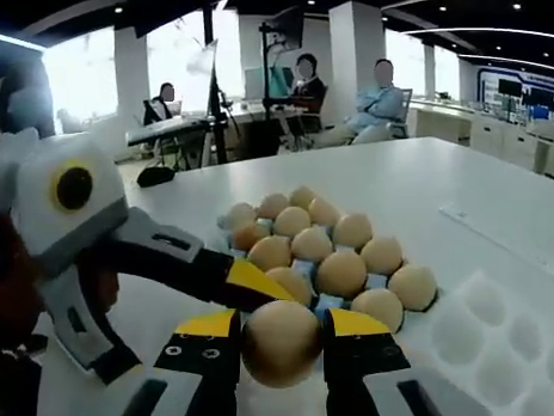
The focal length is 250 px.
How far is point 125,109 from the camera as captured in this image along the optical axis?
366.6 cm

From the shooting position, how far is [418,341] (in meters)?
0.14

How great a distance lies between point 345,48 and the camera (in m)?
3.62

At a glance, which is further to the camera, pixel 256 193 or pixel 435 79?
pixel 435 79

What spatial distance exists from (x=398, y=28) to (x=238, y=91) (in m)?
4.14

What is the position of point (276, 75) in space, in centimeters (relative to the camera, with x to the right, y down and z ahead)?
(-0.7, -98.6, 170.3)

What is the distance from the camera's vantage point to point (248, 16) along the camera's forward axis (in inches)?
148.23

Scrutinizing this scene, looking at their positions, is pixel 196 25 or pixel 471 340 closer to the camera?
pixel 471 340

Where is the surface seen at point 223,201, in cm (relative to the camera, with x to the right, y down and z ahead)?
(-9.7, -1.1, 45.3)

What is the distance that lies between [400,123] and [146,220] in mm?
2190

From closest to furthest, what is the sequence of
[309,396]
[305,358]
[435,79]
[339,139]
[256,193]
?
[305,358] → [309,396] → [256,193] → [339,139] → [435,79]

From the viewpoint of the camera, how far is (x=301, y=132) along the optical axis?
236.6 cm

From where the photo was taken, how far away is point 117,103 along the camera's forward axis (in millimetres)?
3562

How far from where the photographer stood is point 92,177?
11.1 centimetres

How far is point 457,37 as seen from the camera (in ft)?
13.62

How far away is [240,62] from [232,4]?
1.25 metres

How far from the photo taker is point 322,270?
20.5cm

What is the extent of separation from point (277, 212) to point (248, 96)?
4.20 meters

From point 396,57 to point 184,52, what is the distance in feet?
15.47

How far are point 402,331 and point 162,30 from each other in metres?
5.07

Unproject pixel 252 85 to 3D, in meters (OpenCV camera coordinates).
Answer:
(-0.434, -2.120, 3.995)

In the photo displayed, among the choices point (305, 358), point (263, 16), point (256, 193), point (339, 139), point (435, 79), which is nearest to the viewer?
point (305, 358)

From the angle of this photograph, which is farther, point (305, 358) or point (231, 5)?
point (231, 5)
